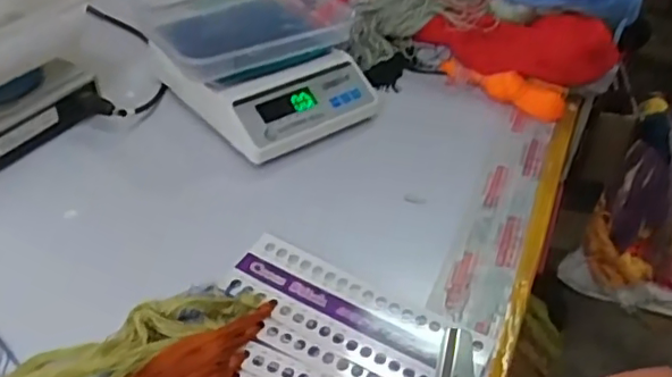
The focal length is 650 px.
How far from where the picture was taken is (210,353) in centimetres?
52.6

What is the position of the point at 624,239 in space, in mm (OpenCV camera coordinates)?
(661, 116, 1495)

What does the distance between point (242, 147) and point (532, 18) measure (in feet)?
1.460

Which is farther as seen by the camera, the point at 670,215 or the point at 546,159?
the point at 670,215

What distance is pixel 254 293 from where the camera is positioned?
59.2cm

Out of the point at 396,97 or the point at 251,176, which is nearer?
the point at 251,176

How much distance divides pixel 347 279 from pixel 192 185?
23.2cm

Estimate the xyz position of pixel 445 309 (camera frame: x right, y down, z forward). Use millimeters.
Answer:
(100, 110, 597)

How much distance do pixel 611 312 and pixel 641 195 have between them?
0.305m

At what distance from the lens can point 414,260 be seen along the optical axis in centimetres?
79.0

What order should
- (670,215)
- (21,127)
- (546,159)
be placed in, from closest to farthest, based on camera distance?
(21,127)
(546,159)
(670,215)

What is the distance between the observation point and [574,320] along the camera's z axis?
1.340 m

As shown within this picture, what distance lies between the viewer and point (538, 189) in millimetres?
727

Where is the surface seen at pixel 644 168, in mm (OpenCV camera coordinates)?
(716, -46, 1517)

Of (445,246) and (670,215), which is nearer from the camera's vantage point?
(445,246)

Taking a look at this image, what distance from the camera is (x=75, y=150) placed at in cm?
72.4

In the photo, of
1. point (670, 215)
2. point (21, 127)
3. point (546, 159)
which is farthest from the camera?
point (670, 215)

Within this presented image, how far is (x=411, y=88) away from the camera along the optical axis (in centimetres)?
88.4

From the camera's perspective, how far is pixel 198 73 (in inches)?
28.17

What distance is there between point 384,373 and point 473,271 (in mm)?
155

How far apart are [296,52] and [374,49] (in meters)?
0.163

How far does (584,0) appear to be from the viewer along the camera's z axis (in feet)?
2.740

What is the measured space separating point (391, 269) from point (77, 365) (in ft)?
1.279
